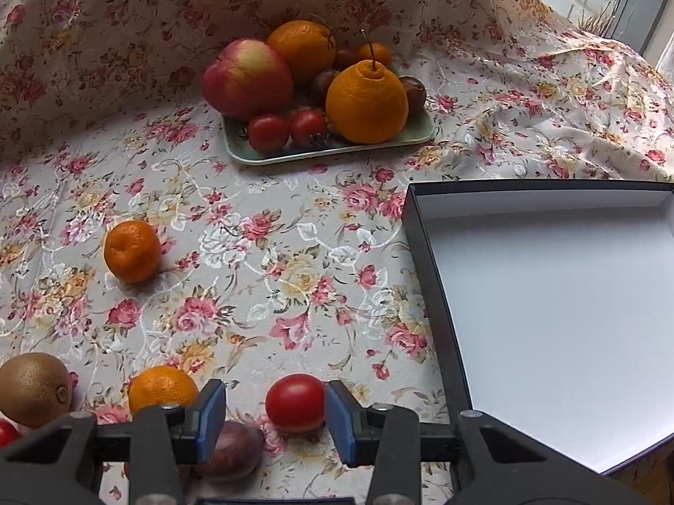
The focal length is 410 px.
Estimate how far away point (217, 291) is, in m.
0.270
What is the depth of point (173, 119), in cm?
35.1
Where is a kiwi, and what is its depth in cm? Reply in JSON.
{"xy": [32, 388], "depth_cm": 20.5}
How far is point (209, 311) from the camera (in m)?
0.264
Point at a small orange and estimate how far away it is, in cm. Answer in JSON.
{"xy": [161, 388], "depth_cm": 20.9}
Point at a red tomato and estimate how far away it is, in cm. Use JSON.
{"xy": [295, 403], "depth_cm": 21.2}
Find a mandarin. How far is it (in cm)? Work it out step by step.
Position in the image: (132, 250)
Endpoints: (118, 223), (147, 281)
Span in the image = sqrt((147 - 118)**2 + (281 - 223)**2) = 65 px
Actual span ~ 4.4 cm
Distance from the camera = focal length * actual span / span in the image = 410 * 4.4 / 65 = 27.8 cm
